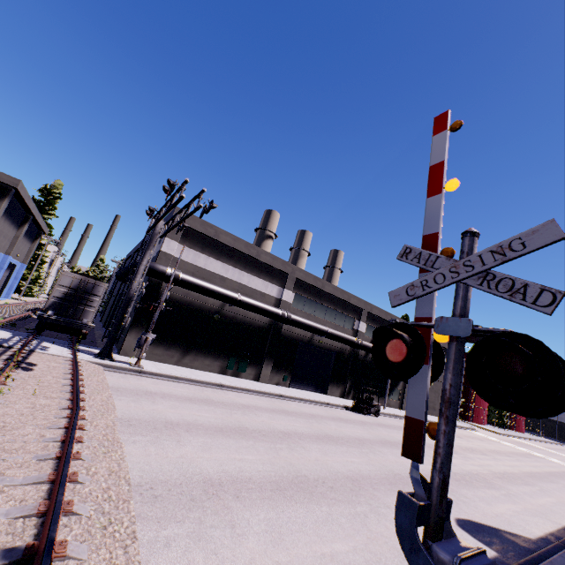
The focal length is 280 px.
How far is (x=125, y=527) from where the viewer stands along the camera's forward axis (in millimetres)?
4445

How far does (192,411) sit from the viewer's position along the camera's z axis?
11.6 meters

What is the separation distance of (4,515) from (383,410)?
100 feet

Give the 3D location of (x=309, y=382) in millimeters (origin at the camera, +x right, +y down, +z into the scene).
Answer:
(2661, 9904, 27922)

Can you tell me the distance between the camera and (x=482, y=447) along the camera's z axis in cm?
2494

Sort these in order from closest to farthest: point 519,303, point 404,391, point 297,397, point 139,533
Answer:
point 519,303, point 139,533, point 297,397, point 404,391

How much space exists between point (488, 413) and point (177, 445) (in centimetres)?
7651

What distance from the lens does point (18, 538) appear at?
11.9 ft

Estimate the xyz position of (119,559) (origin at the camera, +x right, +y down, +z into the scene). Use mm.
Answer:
(-2197, 3733, 3811)

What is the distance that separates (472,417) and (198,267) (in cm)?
5692

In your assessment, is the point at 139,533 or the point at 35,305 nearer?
the point at 139,533

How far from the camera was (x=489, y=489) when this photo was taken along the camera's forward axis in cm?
1242

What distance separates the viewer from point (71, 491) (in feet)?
15.7

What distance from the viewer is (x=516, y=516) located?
9953mm

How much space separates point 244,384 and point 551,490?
742 inches

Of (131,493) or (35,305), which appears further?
(35,305)

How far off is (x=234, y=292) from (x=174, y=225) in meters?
8.35

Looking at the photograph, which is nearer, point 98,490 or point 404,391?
point 98,490

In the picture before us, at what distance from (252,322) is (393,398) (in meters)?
22.7

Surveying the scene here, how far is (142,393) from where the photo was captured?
482 inches

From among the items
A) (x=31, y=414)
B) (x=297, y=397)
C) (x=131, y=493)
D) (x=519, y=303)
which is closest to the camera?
(x=519, y=303)

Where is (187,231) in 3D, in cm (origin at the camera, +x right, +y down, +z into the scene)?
(-718, -384, 2138)

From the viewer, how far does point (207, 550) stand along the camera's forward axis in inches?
179
